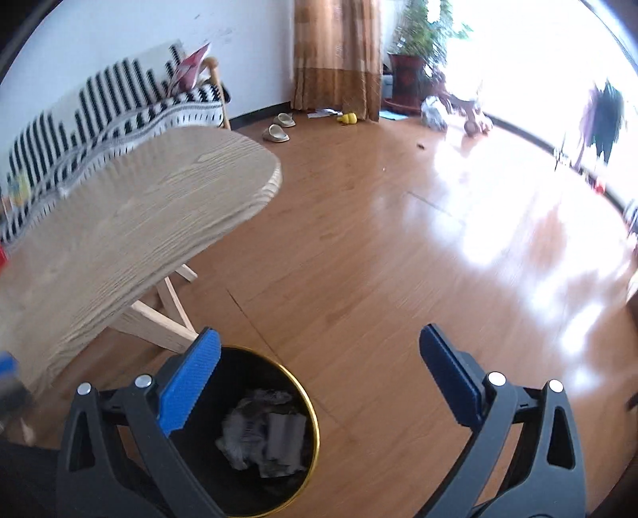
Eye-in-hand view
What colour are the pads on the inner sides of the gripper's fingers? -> Blue
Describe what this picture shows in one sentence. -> A gripper with two fingers is held over a wooden floor near a dark bin with rubbish in it, with a wooden table, a seat with a striped black and white cover, slippers, a curtain and a potted plant around the room.
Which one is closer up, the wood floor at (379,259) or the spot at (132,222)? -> spot at (132,222)
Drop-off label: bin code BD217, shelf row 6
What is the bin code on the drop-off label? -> BD217
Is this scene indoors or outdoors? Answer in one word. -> Indoors
